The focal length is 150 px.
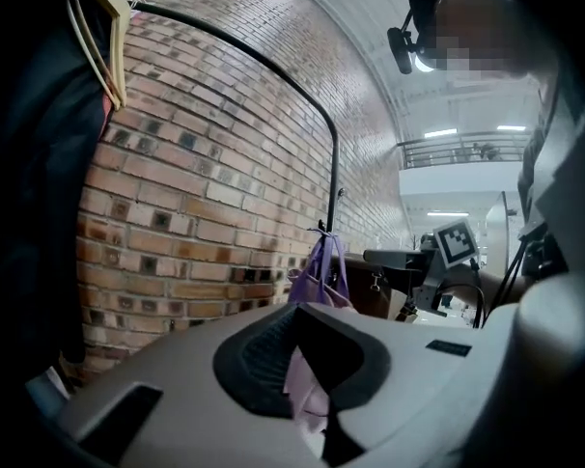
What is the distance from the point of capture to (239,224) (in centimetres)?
48.5

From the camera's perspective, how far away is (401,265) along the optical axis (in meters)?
0.22

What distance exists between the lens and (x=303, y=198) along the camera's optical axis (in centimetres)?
69.3

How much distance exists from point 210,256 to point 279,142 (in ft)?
1.75

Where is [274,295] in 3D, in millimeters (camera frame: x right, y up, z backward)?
(-78, -267, -603)

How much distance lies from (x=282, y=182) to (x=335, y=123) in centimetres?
74.6

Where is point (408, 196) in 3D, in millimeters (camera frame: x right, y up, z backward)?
(3031, 971, -3121)

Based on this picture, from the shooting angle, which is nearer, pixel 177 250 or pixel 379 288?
pixel 177 250

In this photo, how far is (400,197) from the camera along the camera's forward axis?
119.92 inches

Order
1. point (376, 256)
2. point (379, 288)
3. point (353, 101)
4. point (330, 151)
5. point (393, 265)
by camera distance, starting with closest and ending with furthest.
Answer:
point (393, 265) < point (376, 256) < point (379, 288) < point (330, 151) < point (353, 101)

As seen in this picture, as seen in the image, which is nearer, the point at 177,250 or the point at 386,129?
the point at 177,250

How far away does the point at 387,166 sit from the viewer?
6.783 ft

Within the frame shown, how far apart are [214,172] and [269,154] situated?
0.24m

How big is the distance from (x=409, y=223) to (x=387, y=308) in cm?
567.0

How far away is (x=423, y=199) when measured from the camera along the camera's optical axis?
310.2cm

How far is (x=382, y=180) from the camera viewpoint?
178.5cm

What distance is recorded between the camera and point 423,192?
9.260 ft
